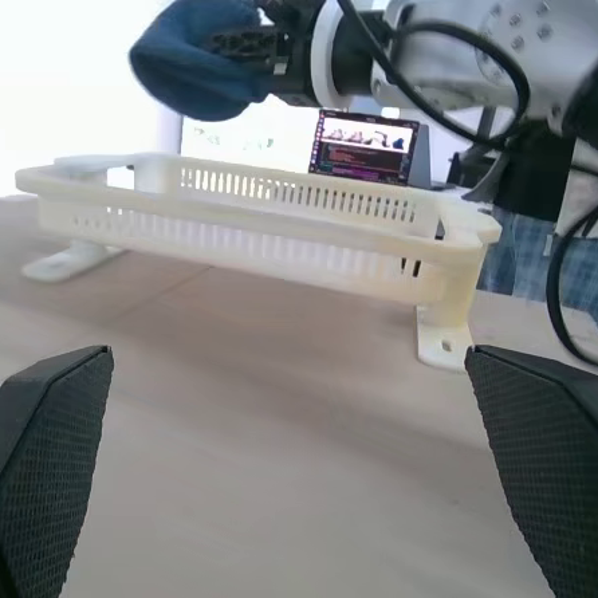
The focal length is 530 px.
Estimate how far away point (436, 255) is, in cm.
32.8
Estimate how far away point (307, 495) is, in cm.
25.3
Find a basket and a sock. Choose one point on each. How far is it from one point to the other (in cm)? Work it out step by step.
Basket: at (270, 221), depth ~ 34.9 cm
Sock: at (201, 61), depth ~ 28.8 cm
Difference across the image ~ 8.7 cm
Depth difference = 34.9 - 28.8 = 6.1 cm
Total distance = sqrt(difference across the image**2 + depth difference**2) = sqrt(8.7**2 + 6.1**2) = 10.6 cm
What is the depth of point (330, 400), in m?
0.34
